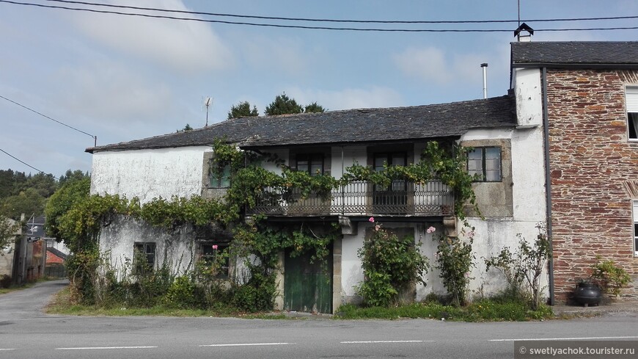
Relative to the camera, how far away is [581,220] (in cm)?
1438

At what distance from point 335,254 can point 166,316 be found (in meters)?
5.24

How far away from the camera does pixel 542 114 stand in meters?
14.9

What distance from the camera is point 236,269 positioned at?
16.3 meters

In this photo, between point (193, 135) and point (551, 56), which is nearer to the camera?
point (551, 56)

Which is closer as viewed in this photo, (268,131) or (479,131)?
(479,131)

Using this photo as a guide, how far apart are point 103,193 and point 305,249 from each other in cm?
756

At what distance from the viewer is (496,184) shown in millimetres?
15062

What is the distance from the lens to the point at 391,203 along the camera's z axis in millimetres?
15305

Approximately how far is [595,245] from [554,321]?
3324 mm

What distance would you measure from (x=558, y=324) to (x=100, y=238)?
1423 cm

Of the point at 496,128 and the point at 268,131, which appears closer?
the point at 496,128

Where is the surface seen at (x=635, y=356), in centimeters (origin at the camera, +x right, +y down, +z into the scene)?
(466, 260, 758)

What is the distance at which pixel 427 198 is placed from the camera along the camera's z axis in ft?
49.3

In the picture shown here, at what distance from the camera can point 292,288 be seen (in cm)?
1616

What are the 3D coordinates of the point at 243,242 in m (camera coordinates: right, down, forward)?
(-2.31, 1.92, 15.67)

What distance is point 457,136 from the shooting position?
567 inches

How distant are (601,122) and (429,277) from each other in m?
6.58

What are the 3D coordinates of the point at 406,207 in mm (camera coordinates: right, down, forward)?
(2524, 803, 14828)

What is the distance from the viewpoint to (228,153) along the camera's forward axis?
1669 centimetres

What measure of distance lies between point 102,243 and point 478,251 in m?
12.3
